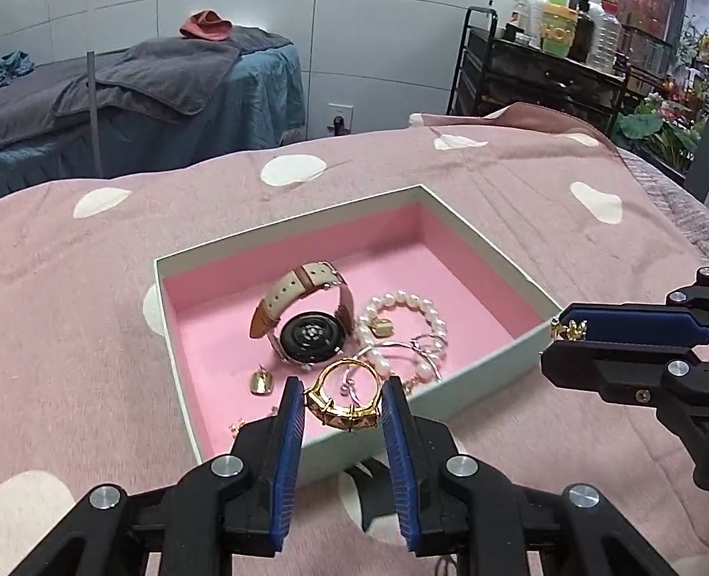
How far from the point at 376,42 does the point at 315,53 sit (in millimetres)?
206

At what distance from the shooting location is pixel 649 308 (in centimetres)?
11.9

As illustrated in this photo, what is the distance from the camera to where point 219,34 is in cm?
72.6

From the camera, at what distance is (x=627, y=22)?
3149 millimetres

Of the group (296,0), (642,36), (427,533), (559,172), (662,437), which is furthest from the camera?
(642,36)

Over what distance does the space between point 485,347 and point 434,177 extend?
20.2 cm

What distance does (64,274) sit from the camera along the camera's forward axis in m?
0.27

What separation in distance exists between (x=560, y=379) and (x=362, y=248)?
20.2 cm

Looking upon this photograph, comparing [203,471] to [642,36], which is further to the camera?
[642,36]

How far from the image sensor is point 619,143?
1829mm

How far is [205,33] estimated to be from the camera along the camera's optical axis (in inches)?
27.99

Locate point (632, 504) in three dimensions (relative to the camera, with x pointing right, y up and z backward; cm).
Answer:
(15.1, -11.6, -15.9)

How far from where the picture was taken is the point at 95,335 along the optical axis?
0.749 feet

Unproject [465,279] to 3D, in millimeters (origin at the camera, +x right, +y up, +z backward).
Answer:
(78, 6, -278)

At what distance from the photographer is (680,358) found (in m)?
0.09

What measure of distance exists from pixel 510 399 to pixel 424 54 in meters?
1.26

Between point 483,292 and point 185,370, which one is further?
point 483,292
